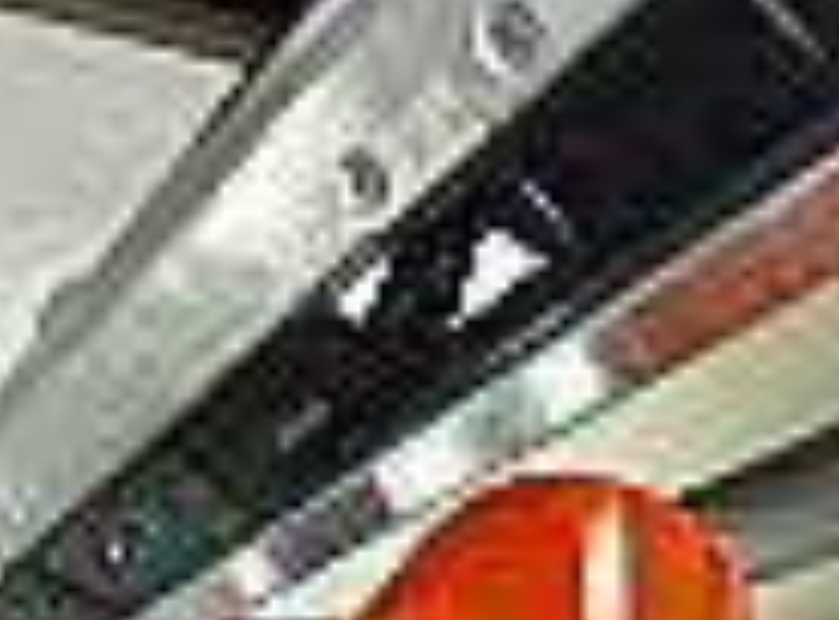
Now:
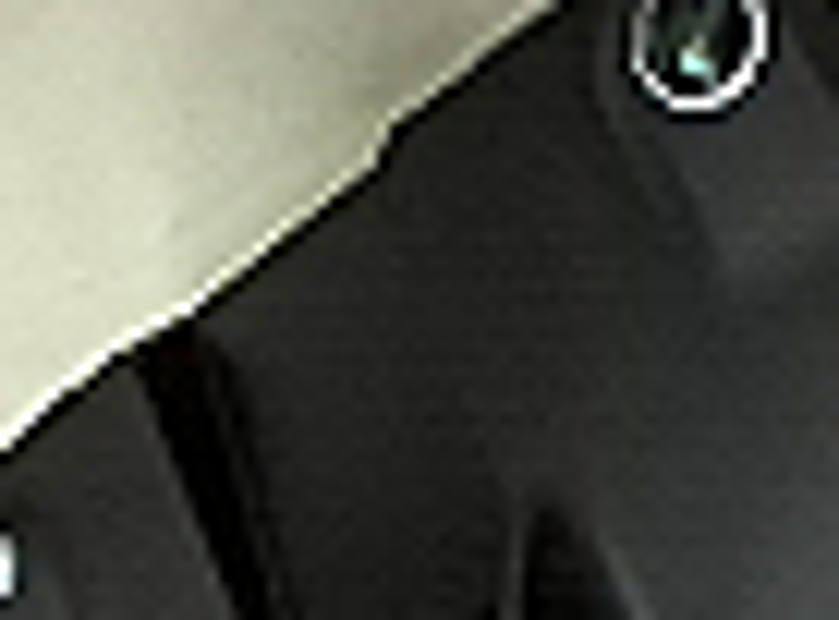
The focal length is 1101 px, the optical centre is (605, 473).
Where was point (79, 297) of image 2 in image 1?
out of view
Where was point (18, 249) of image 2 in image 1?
hidden
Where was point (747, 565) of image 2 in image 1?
out of view
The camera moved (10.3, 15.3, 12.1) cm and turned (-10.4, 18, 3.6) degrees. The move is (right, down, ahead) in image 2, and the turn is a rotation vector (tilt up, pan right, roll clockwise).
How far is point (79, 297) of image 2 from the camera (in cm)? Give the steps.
Match in image 1: out of view, so can't triangulate
Depth ≈ 97.0 cm
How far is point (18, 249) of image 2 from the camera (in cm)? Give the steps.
Match in image 1: hidden, so can't triangulate
Depth ≈ 99.0 cm
